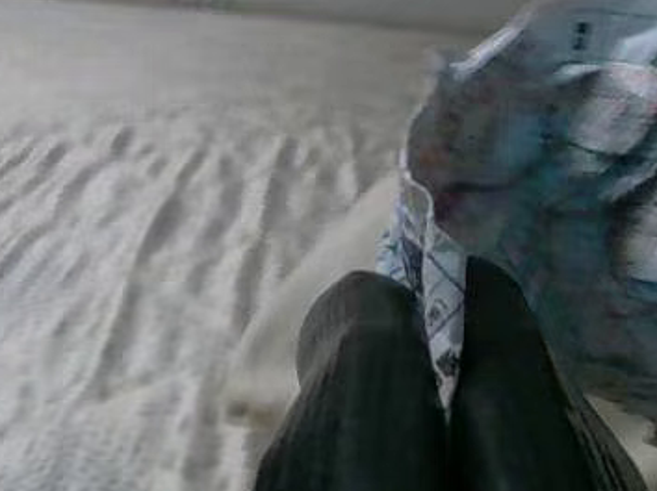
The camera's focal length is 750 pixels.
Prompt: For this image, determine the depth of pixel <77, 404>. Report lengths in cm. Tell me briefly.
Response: From the lens, pixel <77, 404> is about 34.5 cm away.

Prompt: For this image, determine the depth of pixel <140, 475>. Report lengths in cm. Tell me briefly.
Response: From the lens, pixel <140, 475> is about 30.6 cm away.

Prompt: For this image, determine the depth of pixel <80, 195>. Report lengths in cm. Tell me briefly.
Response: From the lens, pixel <80, 195> is about 56.9 cm away.

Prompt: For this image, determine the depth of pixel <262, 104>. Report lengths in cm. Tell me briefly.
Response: From the lens, pixel <262, 104> is about 83.8 cm away.

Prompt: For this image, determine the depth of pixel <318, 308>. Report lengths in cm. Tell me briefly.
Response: From the lens, pixel <318, 308> is about 8.8 cm away.

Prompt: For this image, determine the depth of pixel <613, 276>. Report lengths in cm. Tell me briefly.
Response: From the lens, pixel <613, 276> is about 12.8 cm away.

